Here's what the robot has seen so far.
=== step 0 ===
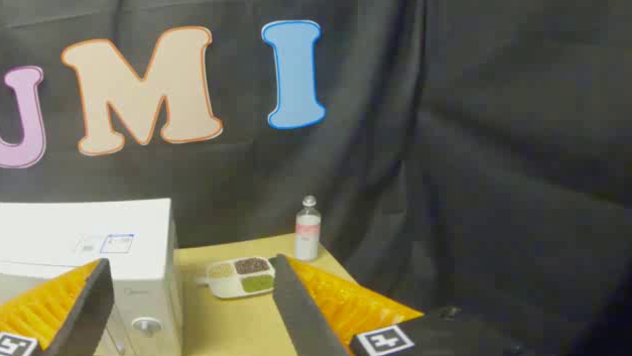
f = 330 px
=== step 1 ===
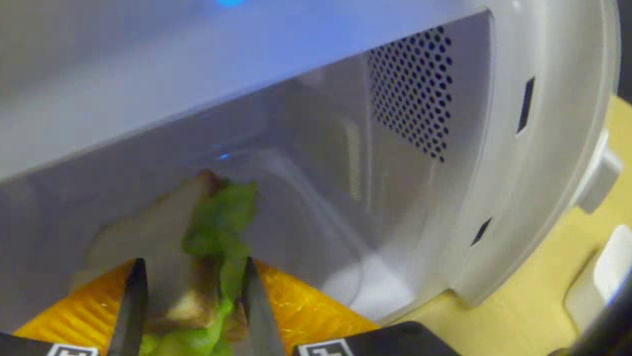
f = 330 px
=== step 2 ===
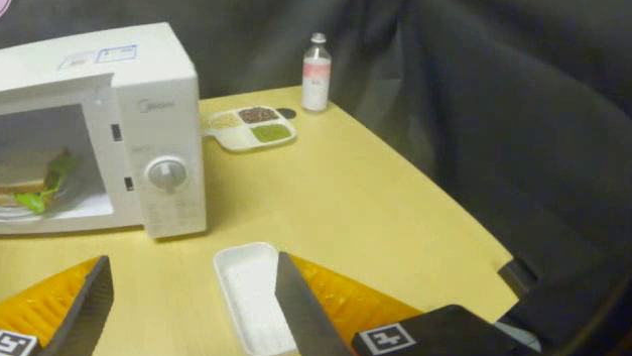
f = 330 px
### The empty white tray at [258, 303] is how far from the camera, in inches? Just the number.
12.9

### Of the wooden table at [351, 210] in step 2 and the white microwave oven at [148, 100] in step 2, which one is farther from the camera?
wooden table

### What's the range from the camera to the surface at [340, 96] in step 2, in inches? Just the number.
38.0

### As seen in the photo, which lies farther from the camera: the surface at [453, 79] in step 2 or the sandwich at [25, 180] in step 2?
surface at [453, 79] in step 2

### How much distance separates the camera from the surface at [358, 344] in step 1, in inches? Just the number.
2.8

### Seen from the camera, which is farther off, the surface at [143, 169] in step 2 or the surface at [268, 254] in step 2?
surface at [268, 254] in step 2

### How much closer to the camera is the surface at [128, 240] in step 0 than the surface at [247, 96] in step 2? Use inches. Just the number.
13.1

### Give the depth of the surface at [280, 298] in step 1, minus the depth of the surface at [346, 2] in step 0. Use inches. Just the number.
-26.8

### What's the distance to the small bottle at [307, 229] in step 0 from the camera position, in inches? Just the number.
31.0

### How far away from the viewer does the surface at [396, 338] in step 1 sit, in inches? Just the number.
2.9

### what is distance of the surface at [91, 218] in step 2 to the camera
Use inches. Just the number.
13.7

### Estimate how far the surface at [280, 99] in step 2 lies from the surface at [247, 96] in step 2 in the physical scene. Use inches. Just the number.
3.3

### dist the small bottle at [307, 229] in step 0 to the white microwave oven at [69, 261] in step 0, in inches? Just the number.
21.1

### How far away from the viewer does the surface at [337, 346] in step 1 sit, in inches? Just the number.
2.8

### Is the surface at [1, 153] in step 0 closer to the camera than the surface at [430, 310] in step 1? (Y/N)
N

